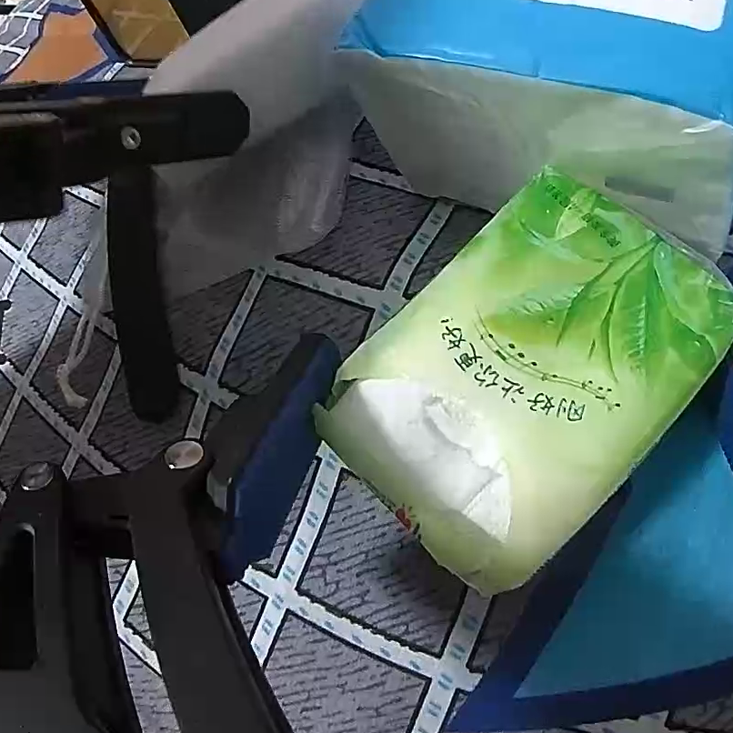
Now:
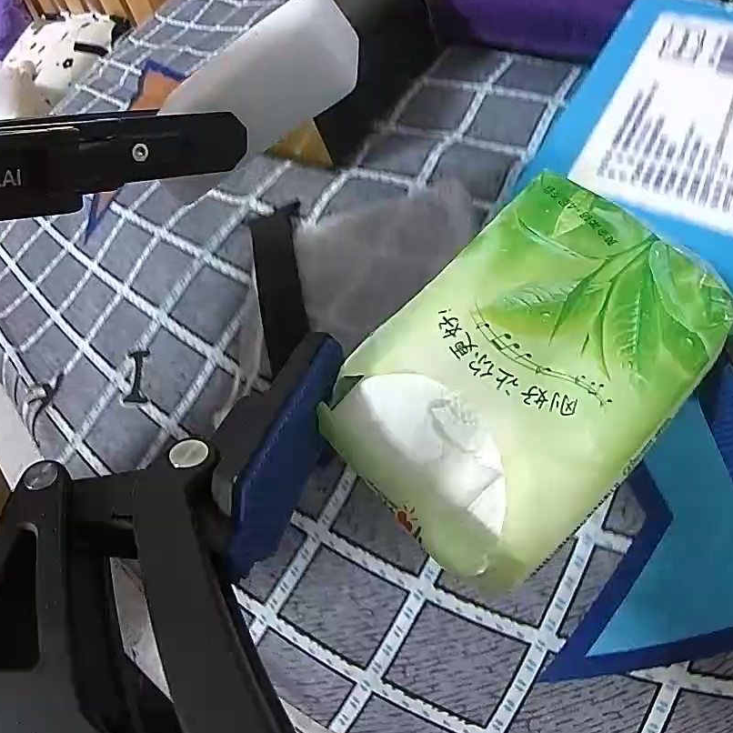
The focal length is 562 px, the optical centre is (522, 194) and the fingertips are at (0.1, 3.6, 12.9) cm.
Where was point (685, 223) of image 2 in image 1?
[605, 15]
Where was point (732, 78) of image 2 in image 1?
out of view
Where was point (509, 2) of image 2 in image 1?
out of view
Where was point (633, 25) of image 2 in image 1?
out of view
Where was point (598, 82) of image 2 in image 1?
out of view
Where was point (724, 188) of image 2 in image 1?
out of view
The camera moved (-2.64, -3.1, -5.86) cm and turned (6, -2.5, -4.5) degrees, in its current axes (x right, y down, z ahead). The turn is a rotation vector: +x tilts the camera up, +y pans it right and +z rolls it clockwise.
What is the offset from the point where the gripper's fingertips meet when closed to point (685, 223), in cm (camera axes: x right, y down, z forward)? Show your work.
Match in image 1: (605, 15)
Lens distortion: small
Without the rotation = (605, 15) rotated by (-6, 2.5, 4.5) degrees = (639, 85)
Shift in y = 85 − 223 = -138 px
Pixels from centre = 85 − 194 = -109 px
Depth = (focal length × move down − pixels from centre × move ahead) ÷ shift = (562 × (-3.1) − (-109) × (-5.86)) ÷ (-138) = (-1742.2 − 638.74) ÷ (-138) = -2380.94 ÷ (-138) = 17.3 cm
Right of the camera = (x − centre x) × depth ÷ focal length = (685 − 522) × 17.3 ÷ 562 = 5.0 cm
Down from the camera = (y − centre y) × depth ÷ focal length = (223 − 194) × 17.3 ÷ 562 = 0.9 cm
From the fingertips = (right, down, depth) − fingertips = (5.0, 0.9, 17.3) − (0.1, 3.6, 12.9) = (4.9, -2.7, 4.4) cm
Is that point where the fingertips would close? no
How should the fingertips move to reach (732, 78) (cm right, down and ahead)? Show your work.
Match in image 1: out of view, so can't triangulate
Estimated depth ≈ 20.7 cm
Right of the camera ≈ 8.3 cm
Down from the camera ≈ -4.6 cm
From the fingertips = (right, down, depth) − fingertips = (8.3, -4.6, 20.7) − (0.1, 3.6, 12.9) = (8.2, -8.2, 7.8) cm
Is that point where the fingertips would close? no
